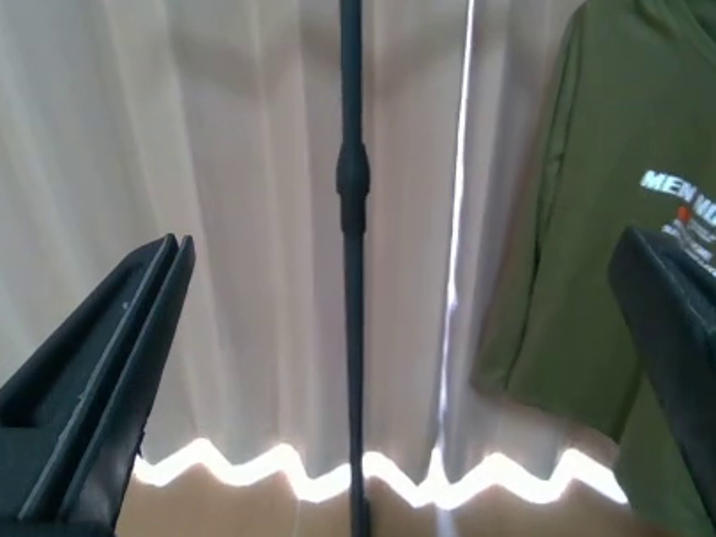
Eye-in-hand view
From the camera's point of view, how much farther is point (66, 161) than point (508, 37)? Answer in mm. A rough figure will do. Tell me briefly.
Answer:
Looks like 122 millimetres.
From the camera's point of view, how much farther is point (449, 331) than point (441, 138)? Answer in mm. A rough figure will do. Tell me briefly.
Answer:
Looks like 194 millimetres.
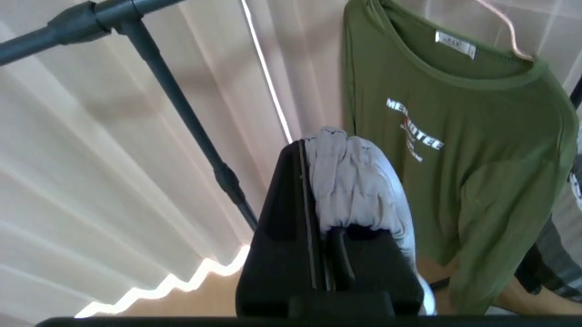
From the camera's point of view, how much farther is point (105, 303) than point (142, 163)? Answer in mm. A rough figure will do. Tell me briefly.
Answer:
Looks like 487 millimetres.
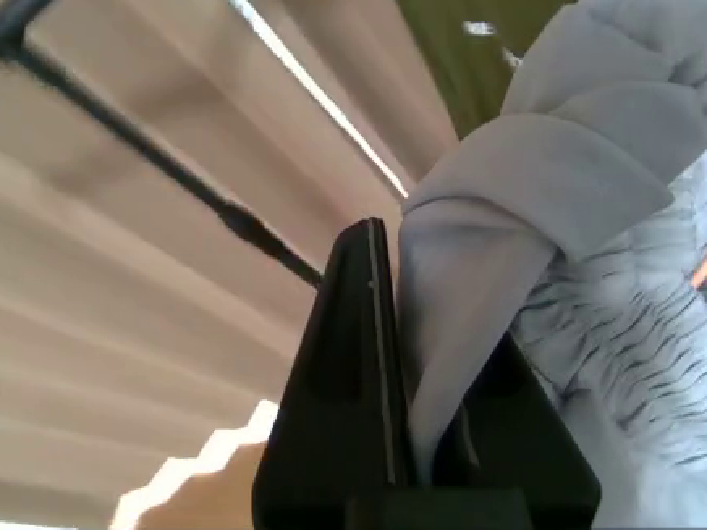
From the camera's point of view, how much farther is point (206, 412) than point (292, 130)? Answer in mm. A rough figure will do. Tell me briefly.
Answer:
Looks like 529 millimetres.
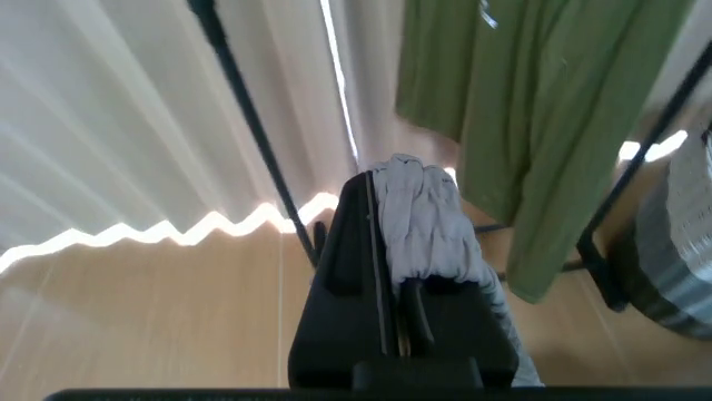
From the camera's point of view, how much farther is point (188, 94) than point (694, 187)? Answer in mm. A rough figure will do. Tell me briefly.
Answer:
Looks like 162 millimetres.
